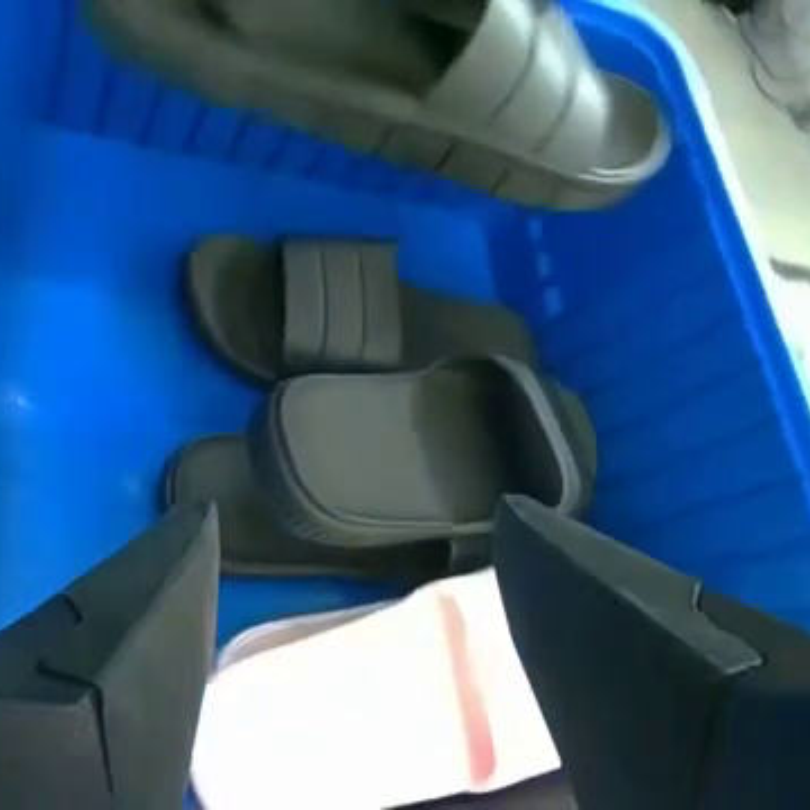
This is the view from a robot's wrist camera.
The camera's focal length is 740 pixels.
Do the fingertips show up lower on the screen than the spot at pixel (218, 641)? no
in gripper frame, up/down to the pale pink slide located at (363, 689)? 19.7 cm down
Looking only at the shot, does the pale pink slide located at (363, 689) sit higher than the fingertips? no
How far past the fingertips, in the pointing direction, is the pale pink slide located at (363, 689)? ~18.3 cm
